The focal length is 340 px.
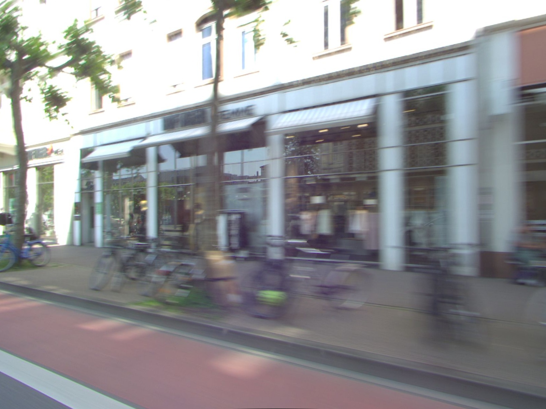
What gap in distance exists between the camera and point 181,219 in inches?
517

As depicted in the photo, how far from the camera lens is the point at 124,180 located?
1592 centimetres

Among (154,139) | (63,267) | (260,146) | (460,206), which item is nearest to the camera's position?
(460,206)

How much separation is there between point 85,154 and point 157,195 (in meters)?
4.13

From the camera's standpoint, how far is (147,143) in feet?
38.7

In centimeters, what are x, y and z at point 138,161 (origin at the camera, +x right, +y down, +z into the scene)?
(-664, -204, 1663)

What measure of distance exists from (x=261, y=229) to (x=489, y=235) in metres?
6.24

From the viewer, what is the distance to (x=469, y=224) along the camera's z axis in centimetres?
787

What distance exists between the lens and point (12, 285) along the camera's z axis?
7127mm

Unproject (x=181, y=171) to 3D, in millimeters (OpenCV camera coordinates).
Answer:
(-3548, -1221, 13052)

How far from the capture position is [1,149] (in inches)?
714

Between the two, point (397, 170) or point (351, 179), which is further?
point (351, 179)

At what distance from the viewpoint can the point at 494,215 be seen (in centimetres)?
771

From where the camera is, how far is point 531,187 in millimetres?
10606

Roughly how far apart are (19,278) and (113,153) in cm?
689

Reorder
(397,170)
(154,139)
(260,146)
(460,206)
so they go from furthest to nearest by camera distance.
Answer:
(260,146) → (154,139) → (397,170) → (460,206)

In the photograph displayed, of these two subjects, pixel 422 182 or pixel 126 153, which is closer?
pixel 126 153

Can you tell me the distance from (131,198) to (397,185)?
12.5 m

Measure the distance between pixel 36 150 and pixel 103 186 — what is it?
5.90 m

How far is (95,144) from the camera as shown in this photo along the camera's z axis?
15312 millimetres

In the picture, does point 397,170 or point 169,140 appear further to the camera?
point 169,140

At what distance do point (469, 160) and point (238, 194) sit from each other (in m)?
6.73

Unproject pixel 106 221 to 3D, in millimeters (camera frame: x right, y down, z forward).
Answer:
(-7476, 732, 15063)
